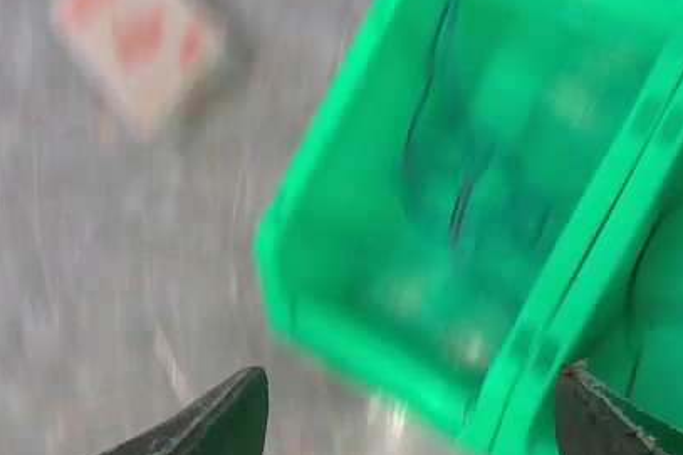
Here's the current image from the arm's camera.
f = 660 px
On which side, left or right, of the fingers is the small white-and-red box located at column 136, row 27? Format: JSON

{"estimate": "left"}

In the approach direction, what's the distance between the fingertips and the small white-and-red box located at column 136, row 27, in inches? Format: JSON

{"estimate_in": 10.4}

